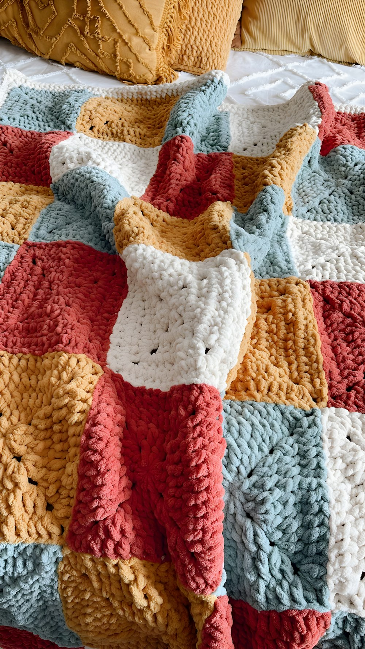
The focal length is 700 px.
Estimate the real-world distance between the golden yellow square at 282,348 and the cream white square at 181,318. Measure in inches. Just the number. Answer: 5.4
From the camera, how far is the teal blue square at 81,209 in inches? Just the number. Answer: 40.9
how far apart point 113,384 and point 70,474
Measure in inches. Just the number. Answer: 4.8
